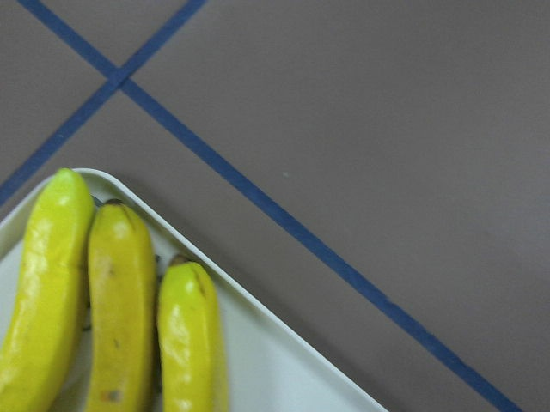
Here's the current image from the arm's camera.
Say how far the spot at <345, 41> is from the spot at <218, 196>. Give it in m.
Estimated: 0.133 metres.
Work out how far the spot at <431, 195> is from the camera's viewpoint. Give it in m.
Approximately 0.255 metres.
What distance separates the spot at <218, 196> from the camera in m?
Maybe 0.250 metres.
Quick one: depth of the spot at <434, 214> in m?
Its depth is about 0.253 metres.
what depth is the spot at <70, 199> at
Give it in m.
The depth is 0.204 metres.
